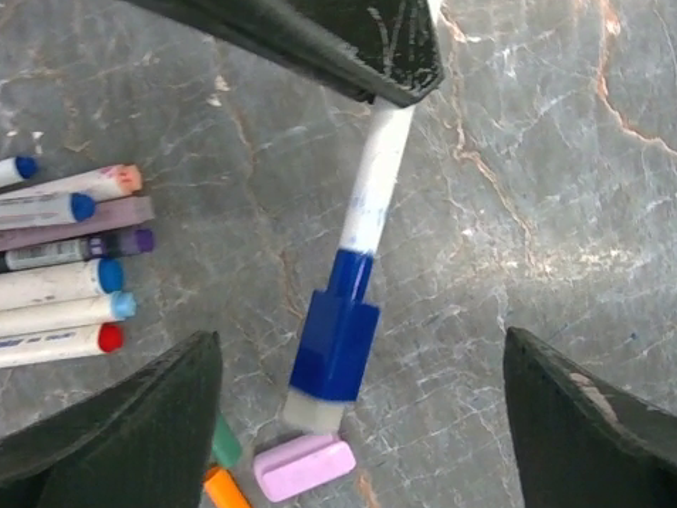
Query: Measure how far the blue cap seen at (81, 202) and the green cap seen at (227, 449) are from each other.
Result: Around 0.123 m.
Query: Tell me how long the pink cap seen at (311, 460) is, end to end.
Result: Probably 0.041 m.
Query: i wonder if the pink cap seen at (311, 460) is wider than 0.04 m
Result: no
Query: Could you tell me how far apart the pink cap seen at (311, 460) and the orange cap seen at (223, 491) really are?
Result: The distance is about 0.045 m.
